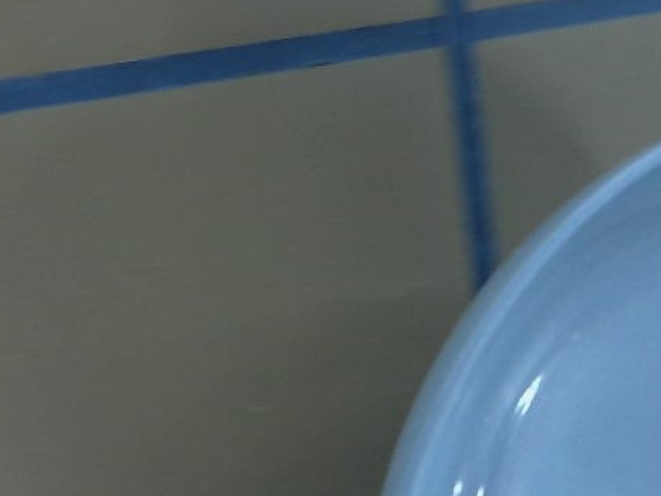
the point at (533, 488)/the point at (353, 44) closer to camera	point at (533, 488)
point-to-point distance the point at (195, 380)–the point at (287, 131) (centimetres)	8.3
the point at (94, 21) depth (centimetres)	21.7
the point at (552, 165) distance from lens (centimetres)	25.7
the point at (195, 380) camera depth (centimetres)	23.5
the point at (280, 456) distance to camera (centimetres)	24.4
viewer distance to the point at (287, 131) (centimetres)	23.4
